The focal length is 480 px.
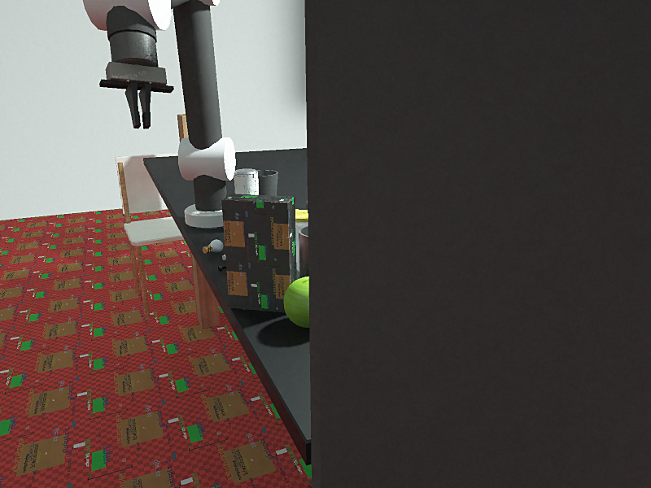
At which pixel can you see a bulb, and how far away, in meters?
(213, 247), 0.943 meters

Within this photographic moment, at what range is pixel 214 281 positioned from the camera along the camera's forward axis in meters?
0.83

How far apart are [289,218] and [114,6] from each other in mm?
445

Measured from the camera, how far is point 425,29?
1.048 ft

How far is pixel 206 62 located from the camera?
1.01m

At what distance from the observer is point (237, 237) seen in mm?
688

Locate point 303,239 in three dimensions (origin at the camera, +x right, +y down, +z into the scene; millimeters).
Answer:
(-33, -7, 752)

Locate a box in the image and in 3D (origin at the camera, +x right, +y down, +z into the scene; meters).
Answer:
(259,250), at (-0.093, 0.009, 0.687)

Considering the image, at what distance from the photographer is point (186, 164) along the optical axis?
108.3 centimetres

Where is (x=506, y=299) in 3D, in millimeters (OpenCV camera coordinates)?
(160, 49, 428)

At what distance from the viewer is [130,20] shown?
0.76 m

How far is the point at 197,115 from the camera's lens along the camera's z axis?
104.8cm

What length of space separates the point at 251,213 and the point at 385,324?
1.130ft

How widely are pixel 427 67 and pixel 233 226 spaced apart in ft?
1.37

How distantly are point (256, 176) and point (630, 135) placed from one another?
77.1cm

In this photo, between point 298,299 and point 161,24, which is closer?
point 298,299

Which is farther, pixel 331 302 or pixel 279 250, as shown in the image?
pixel 279 250

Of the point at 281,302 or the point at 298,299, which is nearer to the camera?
the point at 298,299

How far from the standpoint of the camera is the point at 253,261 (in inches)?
27.36
